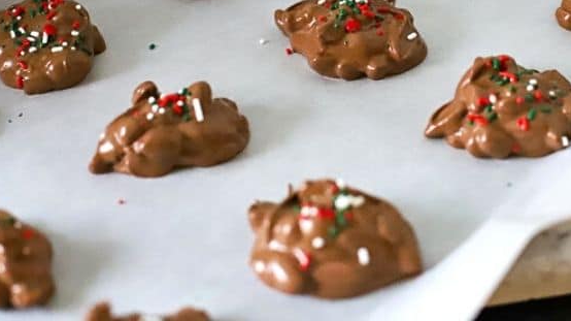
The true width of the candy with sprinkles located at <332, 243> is 50 millimeters.
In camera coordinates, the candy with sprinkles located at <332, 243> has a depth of 533 millimeters.
